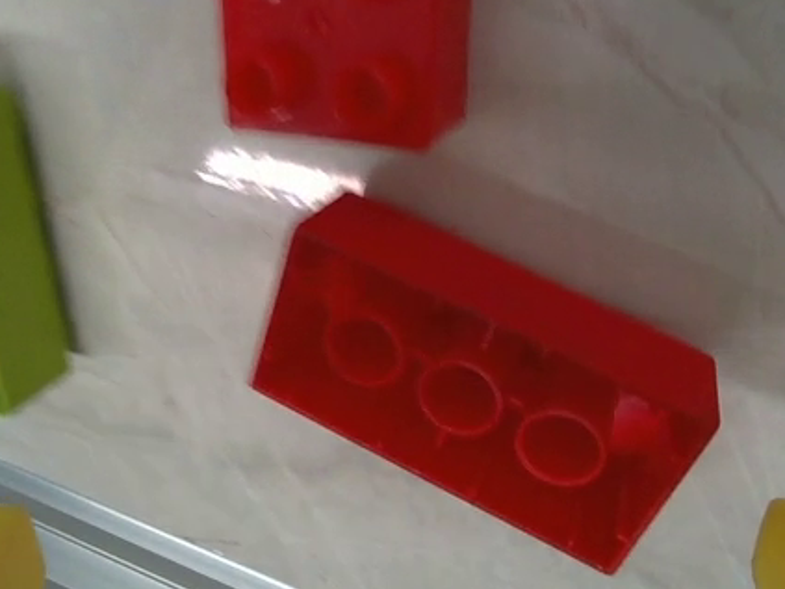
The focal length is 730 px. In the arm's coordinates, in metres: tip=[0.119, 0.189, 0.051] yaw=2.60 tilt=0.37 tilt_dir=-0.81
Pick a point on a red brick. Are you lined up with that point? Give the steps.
Red brick: at (485, 383)
Spot straight below the gripper: (444, 442)
Gap right in the picture ≈ 0.005 m
Gap up in the picture ≈ 0.008 m
Picture right, in the arm's axes = (cos(yaw), sin(yaw)) = (cos(2.60), sin(2.60)) = (-0.857, 0.516)
Picture up, in the arm's axes = (-sin(yaw), cos(yaw)) = (-0.516, -0.857)
Move = gap right · picture right + gap up · picture up = 0.005 · (-0.857, 0.516) + 0.008 · (-0.516, -0.857) = (-0.008, -0.004) m
Goal = tip + move = (0.119, 0.189) + (-0.008, -0.004) = (0.111, 0.185) m
Length of the move = √((-0.008)² + (-0.004)²) = 0.009 m
Lined up (within 0.02 m)? 0.009 < 0.02, so yes
